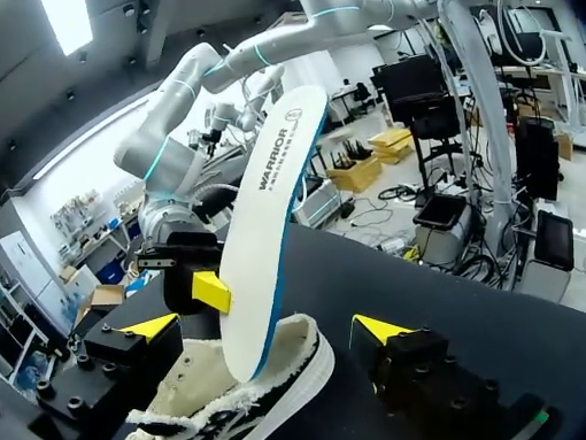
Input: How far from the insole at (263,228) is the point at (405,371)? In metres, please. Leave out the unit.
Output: 0.12
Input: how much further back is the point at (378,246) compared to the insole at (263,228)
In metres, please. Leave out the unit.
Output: 1.31
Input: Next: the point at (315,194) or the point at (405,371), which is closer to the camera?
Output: point at (405,371)
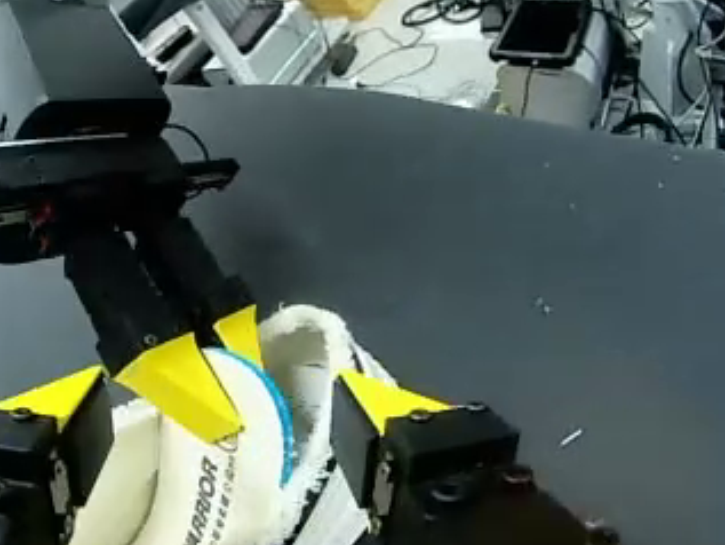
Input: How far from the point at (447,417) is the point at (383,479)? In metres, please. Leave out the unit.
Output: 0.02
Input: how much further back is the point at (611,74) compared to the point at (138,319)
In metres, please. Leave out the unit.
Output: 0.80
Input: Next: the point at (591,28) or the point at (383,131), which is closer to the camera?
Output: point at (383,131)
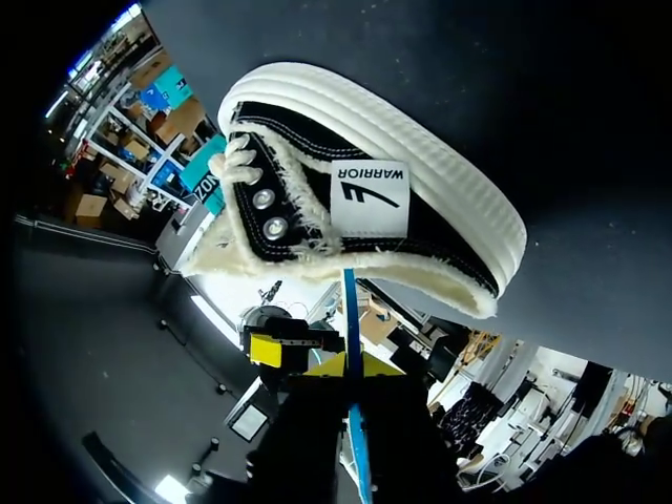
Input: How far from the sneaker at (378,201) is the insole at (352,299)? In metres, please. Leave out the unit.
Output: 0.05
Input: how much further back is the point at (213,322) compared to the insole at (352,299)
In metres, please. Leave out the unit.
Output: 2.75
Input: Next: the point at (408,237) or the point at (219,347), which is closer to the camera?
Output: point at (408,237)
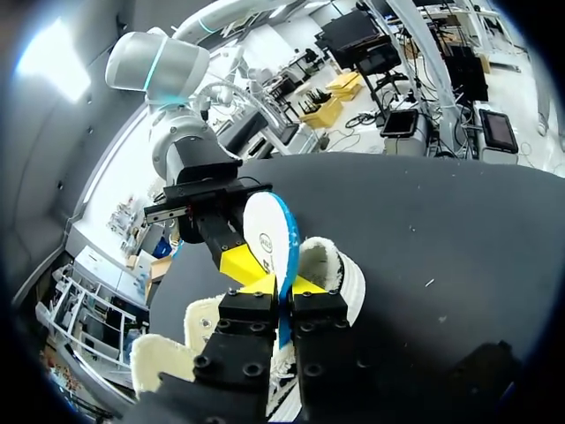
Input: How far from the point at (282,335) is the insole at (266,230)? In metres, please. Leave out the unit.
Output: 0.07
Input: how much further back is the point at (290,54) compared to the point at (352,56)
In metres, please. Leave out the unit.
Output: 3.36
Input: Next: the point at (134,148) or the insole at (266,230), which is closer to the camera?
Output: insole at (266,230)
